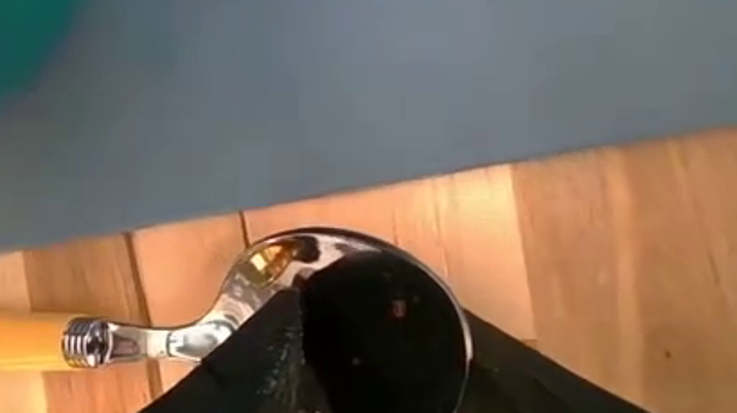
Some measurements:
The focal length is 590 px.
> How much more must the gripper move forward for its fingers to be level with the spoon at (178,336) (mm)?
The spoon at (178,336) is 20 millimetres ahead.
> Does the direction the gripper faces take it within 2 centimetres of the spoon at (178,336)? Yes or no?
no
